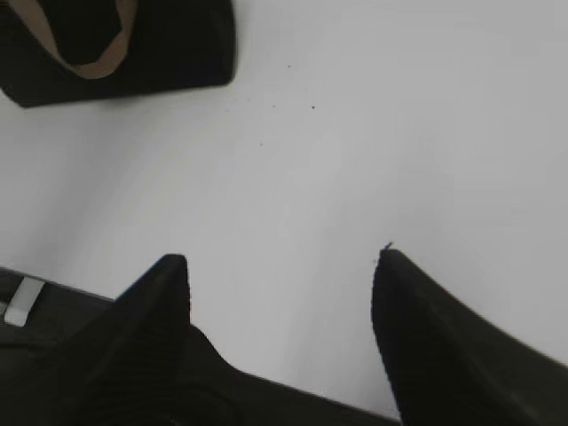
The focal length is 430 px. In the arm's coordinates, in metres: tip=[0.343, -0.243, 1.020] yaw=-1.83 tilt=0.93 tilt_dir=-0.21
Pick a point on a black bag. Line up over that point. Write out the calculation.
Black bag: at (66, 49)
Where the gripper would land: (302, 383)
Gap right in the image ≈ -0.230 m
Gap up in the image ≈ 0.322 m
Image right, in the arm's axes = (cos(yaw), sin(yaw)) = (cos(-1.83), sin(-1.83)) = (-0.256, -0.967)
Image up, in the arm's axes = (-sin(yaw), cos(yaw)) = (0.967, -0.256)
Move = gap right × image right + gap up × image up = -0.230 × (-0.256, -0.967) + 0.322 × (0.967, -0.256) = (0.370, 0.140) m
Target = tip + move = (0.343, -0.243) + (0.370, 0.140) = (0.713, -0.103) m
Distance to move = √(0.370² + 0.140²) = 0.396 m
Lined up already (within 0.02 m)? 0.396 ≥ 0.02, so no
